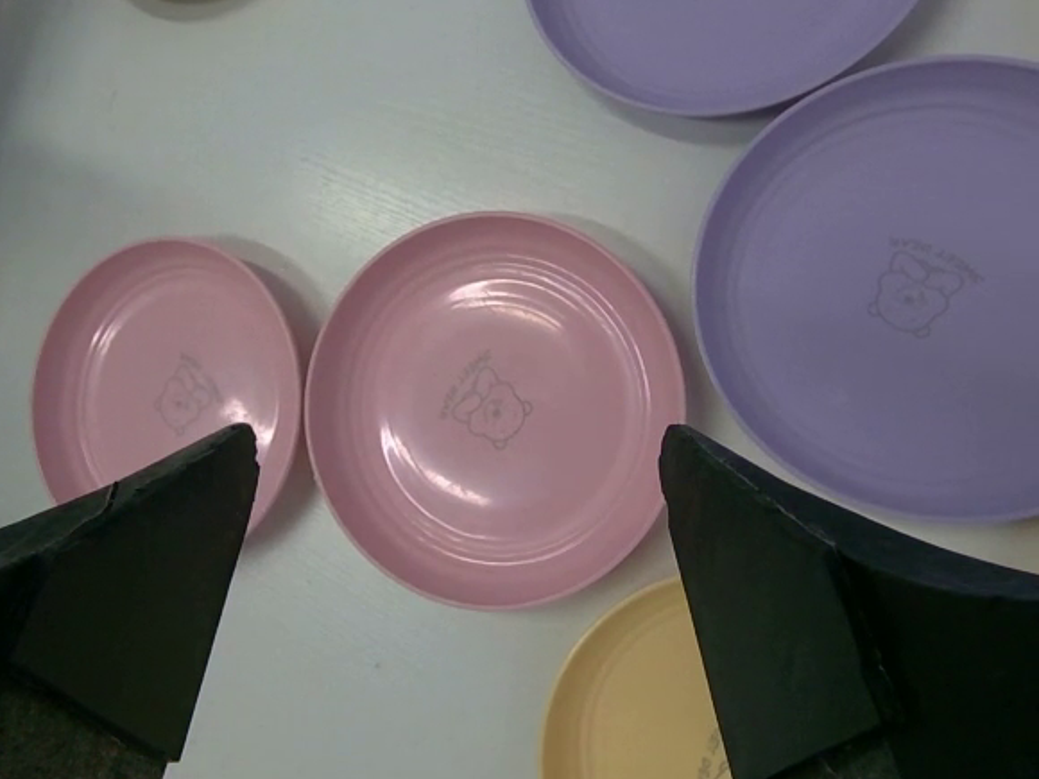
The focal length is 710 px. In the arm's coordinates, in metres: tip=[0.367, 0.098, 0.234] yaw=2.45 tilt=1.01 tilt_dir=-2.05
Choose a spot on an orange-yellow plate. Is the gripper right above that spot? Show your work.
Orange-yellow plate: at (627, 704)
Going straight down, the gripper lands at: (611, 428)
Offset right in the picture ≈ 0.007 m
Offset up in the picture ≈ -0.133 m
Picture right, in the arm's axes = (cos(yaw), sin(yaw)) = (cos(2.45), sin(2.45)) = (-0.770, 0.638)
Picture up, in the arm's axes = (-sin(yaw), cos(yaw)) = (-0.638, -0.770)
Move = offset right * picture right + offset up * picture up = 0.007 * (-0.770, 0.638) + (-0.133) * (-0.638, -0.770) = (0.079, 0.107) m
New position = tip + move = (0.367, 0.098) + (0.079, 0.107) = (0.446, 0.205) m
Length of the move = sqrt(0.079^2 + 0.107^2) = 0.133 m
Lined up (within 0.02 m)? 0.133 >= 0.02, so no
